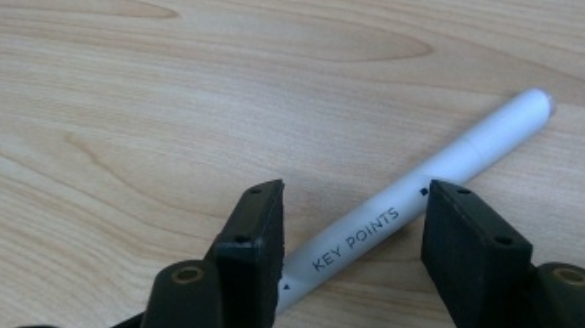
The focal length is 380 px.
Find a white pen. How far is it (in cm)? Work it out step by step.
Pixel: (337, 246)
Endpoints: (398, 181), (420, 213)
Apparent size = √((420 - 398)² + (213 - 181)²) = 39 px
True size ≈ 1.1 cm
Depth = focal length · true size / apparent size = 380 · 1.1 / 39 = 10.7 cm
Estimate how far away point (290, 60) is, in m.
0.14
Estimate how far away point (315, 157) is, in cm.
12.7
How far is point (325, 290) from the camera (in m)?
0.12
